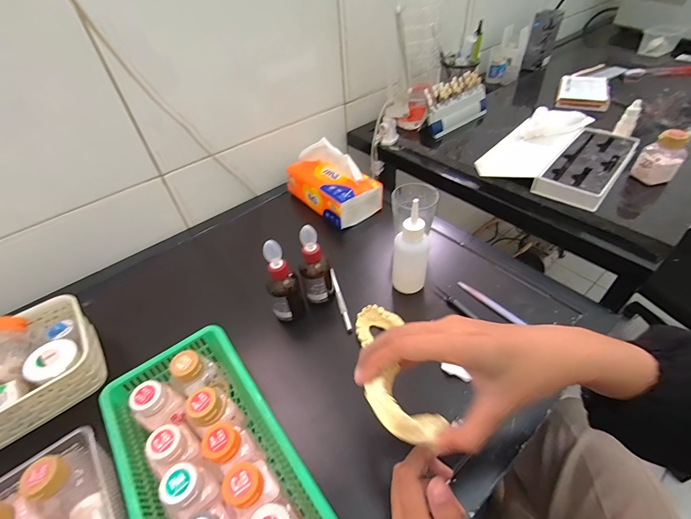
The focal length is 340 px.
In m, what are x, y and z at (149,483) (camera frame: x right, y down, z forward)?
(-0.180, 0.206, 0.309)

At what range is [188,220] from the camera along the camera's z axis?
0.632m

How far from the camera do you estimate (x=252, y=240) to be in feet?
2.266

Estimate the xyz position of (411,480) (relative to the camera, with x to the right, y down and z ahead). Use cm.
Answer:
(5.0, 16.7, 25.5)

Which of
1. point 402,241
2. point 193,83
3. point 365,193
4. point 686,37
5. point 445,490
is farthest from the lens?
point 686,37

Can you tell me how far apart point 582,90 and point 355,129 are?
0.516m

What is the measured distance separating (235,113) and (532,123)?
60.7cm

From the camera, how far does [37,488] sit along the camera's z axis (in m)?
0.276

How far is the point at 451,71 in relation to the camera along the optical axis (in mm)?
772

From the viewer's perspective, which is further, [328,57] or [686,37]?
[686,37]

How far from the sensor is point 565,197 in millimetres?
496

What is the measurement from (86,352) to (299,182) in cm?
41.5

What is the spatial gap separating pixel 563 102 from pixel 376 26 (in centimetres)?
43.5

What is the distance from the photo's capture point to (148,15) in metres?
0.620

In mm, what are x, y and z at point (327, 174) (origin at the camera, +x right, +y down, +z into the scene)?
(-33, -158, 624)

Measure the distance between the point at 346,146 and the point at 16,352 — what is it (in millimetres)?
663

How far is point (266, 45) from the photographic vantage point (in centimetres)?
68.4

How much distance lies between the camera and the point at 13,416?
360 millimetres

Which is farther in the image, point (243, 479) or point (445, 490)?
point (243, 479)

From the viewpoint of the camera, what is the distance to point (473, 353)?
232 mm

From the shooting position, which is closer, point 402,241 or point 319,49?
point 402,241

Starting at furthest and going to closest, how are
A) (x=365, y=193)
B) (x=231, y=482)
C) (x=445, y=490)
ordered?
1. (x=365, y=193)
2. (x=231, y=482)
3. (x=445, y=490)

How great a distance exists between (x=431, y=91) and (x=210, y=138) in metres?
0.491
